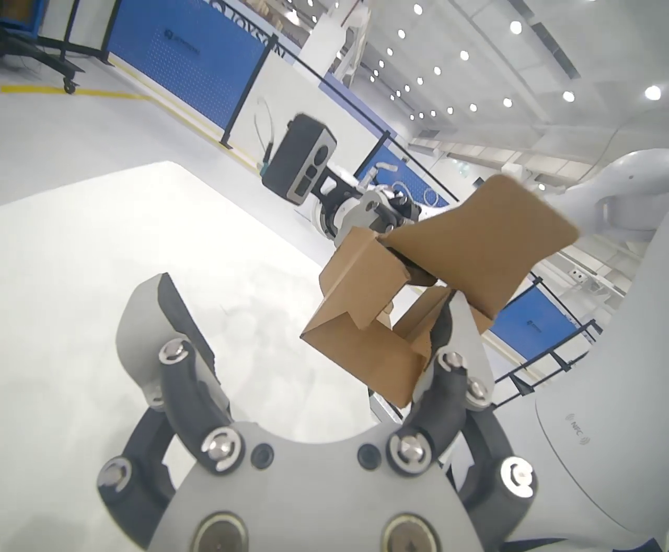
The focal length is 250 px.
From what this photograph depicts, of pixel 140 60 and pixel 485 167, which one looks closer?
pixel 140 60

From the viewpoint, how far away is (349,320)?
14.9cm

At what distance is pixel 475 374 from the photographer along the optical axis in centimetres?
8.2

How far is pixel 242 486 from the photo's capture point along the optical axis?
0.052 meters

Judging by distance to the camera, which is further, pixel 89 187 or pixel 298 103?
pixel 298 103

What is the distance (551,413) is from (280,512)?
1.448 ft

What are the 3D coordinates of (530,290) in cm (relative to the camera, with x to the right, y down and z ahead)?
(289.8, 14.3, 330.7)

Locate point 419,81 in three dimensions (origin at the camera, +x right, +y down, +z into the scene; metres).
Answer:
(2.303, -4.577, 5.525)

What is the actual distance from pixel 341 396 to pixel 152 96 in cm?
354.5

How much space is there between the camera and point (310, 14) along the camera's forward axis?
3.969 meters

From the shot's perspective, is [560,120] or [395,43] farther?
[395,43]

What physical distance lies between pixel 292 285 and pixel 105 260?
33.1 cm

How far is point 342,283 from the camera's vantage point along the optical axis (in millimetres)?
142

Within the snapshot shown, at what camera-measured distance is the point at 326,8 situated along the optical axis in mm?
3963

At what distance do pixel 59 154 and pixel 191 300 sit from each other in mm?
1555

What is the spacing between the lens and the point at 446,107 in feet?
18.606

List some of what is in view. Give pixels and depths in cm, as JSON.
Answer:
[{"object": "table", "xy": [105, 236], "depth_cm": 33.4}, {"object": "carton", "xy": [360, 297], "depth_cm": 13.2}]

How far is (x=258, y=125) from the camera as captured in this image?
2.684m
